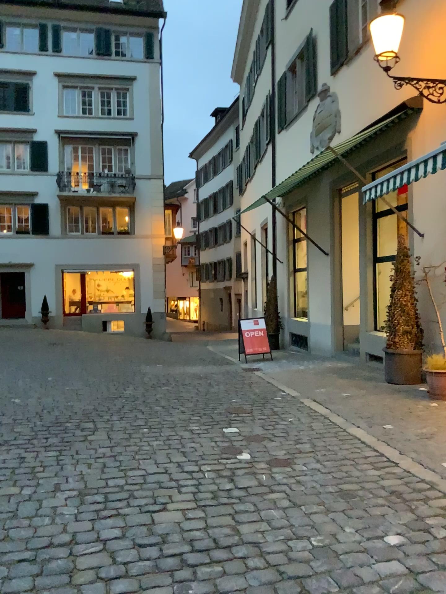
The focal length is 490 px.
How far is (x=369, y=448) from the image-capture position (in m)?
4.23

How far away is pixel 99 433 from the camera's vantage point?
462 cm

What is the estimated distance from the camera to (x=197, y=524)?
285cm

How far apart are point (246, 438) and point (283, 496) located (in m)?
1.34

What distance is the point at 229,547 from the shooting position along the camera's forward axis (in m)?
2.60

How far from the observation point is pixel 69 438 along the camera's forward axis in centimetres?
447

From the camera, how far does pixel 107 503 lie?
10.2 feet

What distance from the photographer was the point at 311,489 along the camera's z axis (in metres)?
3.36

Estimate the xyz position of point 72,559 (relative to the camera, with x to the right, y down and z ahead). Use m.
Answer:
(-0.75, 1.35, 2.46)

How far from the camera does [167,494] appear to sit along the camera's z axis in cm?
327

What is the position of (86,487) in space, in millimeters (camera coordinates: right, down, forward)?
(-930, 1346, 3365)

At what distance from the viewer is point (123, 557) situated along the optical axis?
8.18 feet

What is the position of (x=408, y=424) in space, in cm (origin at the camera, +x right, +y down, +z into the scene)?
(184, 132, 484)

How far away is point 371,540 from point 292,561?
0.50 meters
